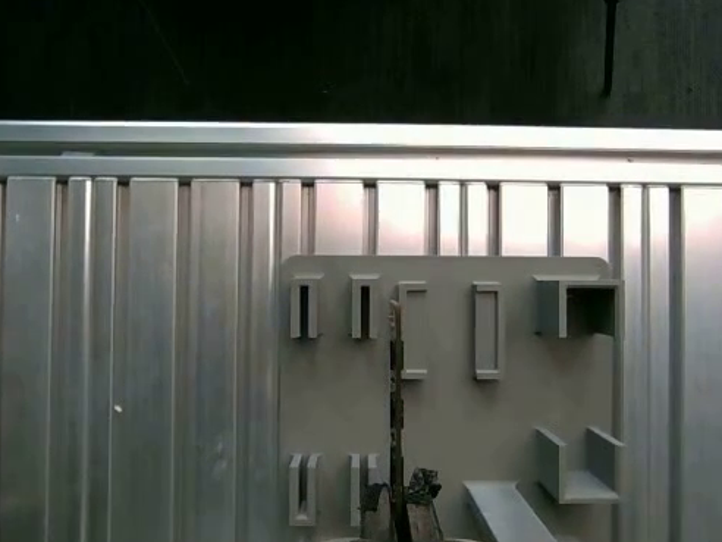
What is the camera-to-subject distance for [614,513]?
14.68 inches

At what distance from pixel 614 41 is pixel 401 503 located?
3.868 feet

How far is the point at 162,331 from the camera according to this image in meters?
0.370

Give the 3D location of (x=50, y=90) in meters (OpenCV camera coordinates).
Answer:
(-0.652, -0.379, 1.204)

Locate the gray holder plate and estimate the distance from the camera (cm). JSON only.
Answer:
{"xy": [446, 410], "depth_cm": 36.6}

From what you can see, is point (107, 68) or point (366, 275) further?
point (107, 68)

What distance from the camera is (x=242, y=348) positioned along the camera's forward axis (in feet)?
1.214

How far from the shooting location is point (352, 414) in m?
0.365

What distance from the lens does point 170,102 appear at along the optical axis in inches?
47.32

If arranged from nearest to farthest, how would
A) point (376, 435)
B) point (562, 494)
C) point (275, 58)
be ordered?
point (562, 494) → point (376, 435) → point (275, 58)

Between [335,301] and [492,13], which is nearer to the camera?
[335,301]

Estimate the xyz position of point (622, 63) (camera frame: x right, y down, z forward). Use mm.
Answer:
(549, -434, 1210)

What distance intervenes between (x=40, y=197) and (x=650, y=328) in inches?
15.84

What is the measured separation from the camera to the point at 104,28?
1204 millimetres

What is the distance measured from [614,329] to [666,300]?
6.8cm

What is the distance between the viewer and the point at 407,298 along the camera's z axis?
358 mm

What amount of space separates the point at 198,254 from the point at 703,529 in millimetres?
369

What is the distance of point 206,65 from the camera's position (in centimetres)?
120.1
